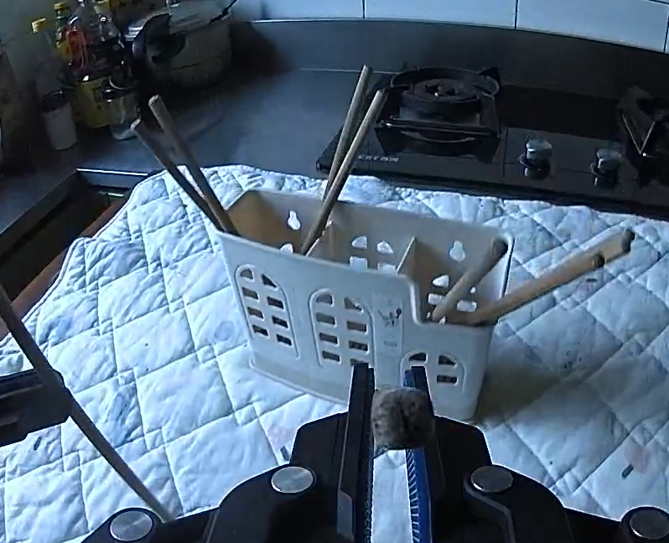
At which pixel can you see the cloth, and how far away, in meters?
[618,378], 0.382 meters

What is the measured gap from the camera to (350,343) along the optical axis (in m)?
0.352

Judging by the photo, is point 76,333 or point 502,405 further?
point 76,333

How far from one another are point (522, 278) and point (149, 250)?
1.358 feet

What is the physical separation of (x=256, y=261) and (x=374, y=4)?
887mm

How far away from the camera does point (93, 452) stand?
372 mm

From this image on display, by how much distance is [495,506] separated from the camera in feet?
0.241

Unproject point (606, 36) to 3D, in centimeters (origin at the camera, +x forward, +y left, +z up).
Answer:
(87.8, -55.3, 48.5)

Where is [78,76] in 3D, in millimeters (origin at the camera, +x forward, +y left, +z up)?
(871, 509, 372)

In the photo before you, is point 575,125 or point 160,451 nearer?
point 160,451

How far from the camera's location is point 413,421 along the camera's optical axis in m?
0.101

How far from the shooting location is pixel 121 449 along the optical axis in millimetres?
373

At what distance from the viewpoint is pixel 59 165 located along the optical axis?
2.796ft

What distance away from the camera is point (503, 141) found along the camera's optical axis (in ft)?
2.553

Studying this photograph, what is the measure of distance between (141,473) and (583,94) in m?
1.021

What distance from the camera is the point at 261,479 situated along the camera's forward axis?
0.082 m

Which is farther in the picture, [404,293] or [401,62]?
[401,62]
